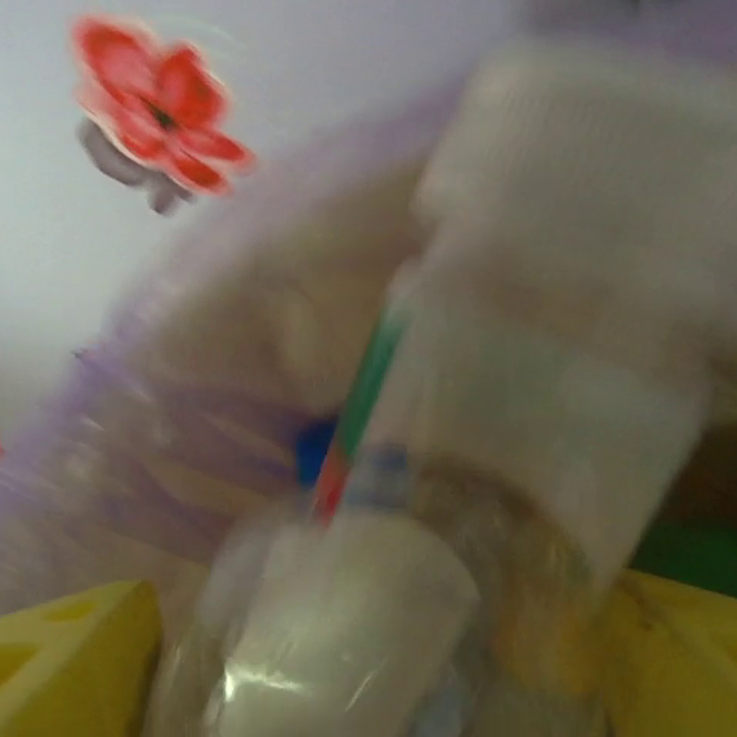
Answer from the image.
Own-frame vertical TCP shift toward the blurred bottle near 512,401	Up
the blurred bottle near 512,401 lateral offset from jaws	2.0 centimetres right
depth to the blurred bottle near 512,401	8.7 centimetres
